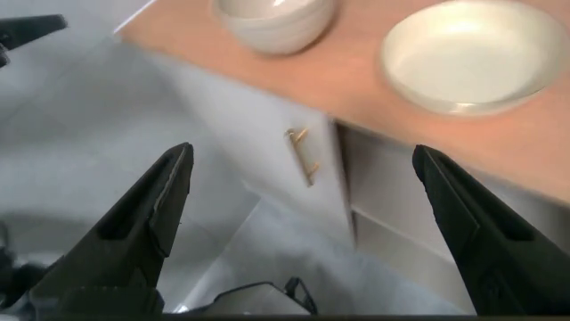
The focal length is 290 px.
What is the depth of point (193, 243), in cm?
94.4
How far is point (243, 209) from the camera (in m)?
1.074
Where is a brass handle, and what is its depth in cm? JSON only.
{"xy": [294, 137], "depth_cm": 39.7}
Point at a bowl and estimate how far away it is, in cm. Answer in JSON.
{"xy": [276, 26], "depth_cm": 27.8}
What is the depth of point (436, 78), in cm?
27.6
